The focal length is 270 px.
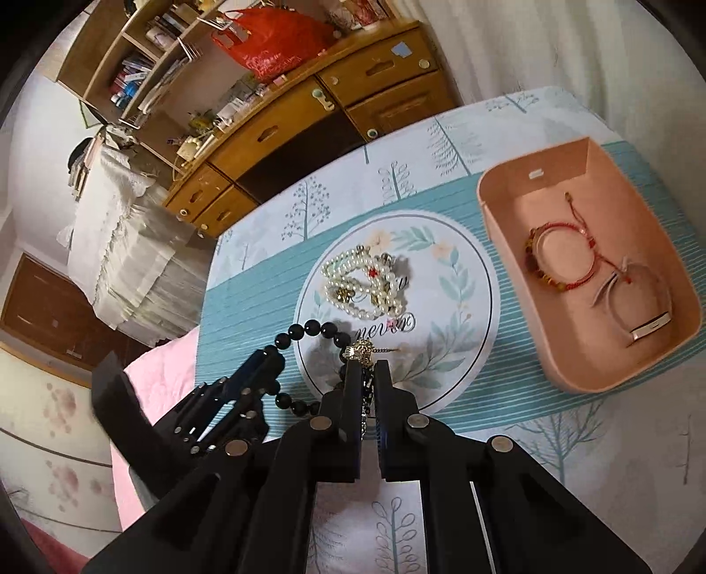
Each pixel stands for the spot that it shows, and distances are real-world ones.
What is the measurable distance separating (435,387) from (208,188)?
1.459m

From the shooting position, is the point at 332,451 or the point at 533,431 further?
the point at 533,431

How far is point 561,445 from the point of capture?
0.443 feet

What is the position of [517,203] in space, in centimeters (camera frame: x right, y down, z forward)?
(15.0, -9.3, 21.8)

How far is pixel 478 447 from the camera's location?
0.214 feet

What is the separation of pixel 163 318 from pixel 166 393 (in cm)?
140.2

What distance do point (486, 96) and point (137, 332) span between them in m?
2.652

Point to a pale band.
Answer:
(649, 325)

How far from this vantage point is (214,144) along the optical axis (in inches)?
37.73

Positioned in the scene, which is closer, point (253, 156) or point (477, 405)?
point (477, 405)

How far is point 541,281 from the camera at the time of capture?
0.189 meters

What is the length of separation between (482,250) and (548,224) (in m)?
0.072

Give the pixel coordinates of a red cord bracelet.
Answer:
[561, 261]

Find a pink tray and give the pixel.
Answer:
(499, 221)

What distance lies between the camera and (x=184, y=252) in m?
1.424

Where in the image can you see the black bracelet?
[309, 327]

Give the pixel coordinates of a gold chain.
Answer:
[360, 351]

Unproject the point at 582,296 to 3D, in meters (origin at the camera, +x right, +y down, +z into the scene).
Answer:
(0.181, -0.002, 0.166)

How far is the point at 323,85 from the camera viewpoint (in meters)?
0.806

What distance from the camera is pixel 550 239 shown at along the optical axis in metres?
0.194

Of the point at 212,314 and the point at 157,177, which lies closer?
the point at 212,314

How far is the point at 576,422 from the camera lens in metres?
0.136
